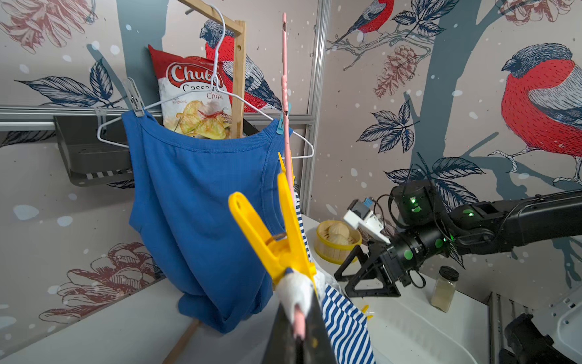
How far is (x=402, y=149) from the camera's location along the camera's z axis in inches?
30.77

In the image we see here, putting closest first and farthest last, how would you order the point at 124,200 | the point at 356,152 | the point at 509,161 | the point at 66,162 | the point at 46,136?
the point at 66,162, the point at 46,136, the point at 124,200, the point at 509,161, the point at 356,152

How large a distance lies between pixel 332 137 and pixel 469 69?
18.93 inches

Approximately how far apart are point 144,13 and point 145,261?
0.581 m

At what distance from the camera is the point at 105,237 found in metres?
0.550

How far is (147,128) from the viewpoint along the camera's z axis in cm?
37.7

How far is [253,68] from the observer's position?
28.43 inches

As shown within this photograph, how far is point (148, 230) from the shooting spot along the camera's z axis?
0.423 meters

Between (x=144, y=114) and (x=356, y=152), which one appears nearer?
(x=144, y=114)

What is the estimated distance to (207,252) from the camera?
17.78 inches

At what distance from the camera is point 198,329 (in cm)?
50.8

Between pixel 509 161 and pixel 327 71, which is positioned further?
pixel 327 71

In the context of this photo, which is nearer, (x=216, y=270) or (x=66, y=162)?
(x=66, y=162)

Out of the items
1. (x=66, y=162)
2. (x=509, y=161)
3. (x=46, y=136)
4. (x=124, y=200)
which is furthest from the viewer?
(x=509, y=161)

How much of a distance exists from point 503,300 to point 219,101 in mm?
961

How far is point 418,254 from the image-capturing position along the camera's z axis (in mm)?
385

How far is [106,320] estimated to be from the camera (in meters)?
0.509

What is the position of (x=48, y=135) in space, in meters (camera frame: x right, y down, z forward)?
(-0.465, -0.085, 0.428)

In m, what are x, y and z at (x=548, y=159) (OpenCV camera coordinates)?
(0.658, -0.053, 0.563)

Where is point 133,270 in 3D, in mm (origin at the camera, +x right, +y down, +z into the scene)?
(-422, 220, 610)

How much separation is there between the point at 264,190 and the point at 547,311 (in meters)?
0.536

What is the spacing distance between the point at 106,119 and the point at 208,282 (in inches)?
14.27

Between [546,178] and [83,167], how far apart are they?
39.73 inches
